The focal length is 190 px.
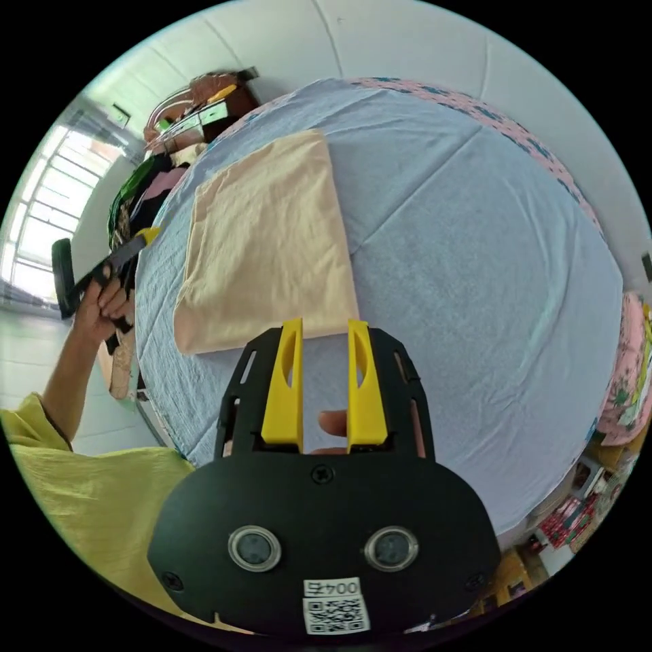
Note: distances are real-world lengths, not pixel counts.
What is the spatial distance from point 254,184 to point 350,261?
8.20 inches

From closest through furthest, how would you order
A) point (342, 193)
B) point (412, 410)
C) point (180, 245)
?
1. point (412, 410)
2. point (342, 193)
3. point (180, 245)

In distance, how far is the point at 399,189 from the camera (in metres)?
0.200

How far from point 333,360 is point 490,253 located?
23.2 cm

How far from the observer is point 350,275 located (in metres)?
0.196

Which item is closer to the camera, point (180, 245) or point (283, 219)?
point (283, 219)

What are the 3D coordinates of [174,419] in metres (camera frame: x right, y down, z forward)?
(-0.286, 0.167, 0.262)

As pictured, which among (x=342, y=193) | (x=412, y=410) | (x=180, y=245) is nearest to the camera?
(x=412, y=410)

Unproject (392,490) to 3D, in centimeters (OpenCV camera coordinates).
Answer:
(1.8, 4.5, 4.0)

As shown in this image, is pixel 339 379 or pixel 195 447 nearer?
pixel 339 379

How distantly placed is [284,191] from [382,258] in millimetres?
169

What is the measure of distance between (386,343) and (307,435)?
0.164 meters

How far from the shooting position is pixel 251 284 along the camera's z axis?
221 millimetres

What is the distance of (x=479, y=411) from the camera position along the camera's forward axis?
0.155 meters

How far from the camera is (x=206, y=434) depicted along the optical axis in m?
0.241

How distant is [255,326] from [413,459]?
0.209 metres

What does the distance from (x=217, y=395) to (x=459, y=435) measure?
315 millimetres

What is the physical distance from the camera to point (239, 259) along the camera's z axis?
0.226m

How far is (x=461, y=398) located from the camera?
16.4 cm

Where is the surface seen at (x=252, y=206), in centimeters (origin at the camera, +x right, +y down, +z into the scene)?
(-10.9, -18.1, 23.0)

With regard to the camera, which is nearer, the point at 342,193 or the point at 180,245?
the point at 342,193

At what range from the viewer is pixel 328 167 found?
0.212 metres

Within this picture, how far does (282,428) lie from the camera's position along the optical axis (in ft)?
0.201
